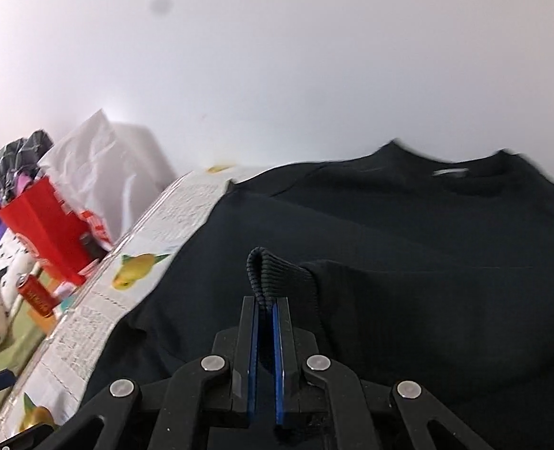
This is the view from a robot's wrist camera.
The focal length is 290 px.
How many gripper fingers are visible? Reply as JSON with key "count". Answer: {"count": 2}
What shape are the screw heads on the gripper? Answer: Round
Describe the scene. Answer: A black gripper is holding up a fold of dark fabric that is spread over a surface with a light, patterned covering. A clear plastic bag and some red items sit at the left. A plain, pale wall fills the background.
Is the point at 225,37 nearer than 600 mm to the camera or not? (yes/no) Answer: yes
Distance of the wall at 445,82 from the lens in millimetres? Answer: 283
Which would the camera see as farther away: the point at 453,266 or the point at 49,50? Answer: point at 49,50
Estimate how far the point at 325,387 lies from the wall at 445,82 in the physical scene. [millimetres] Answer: 363
